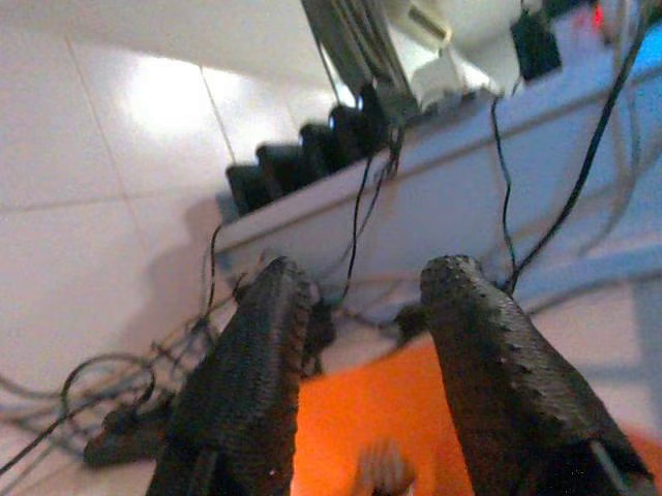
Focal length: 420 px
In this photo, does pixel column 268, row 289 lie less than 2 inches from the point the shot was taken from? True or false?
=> false
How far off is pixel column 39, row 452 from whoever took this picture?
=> 19.2 inches
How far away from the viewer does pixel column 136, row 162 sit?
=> 27.9 inches
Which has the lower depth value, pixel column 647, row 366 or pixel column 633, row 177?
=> pixel column 647, row 366
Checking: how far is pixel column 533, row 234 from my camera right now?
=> 18.3 inches
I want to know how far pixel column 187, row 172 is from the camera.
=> 30.8 inches
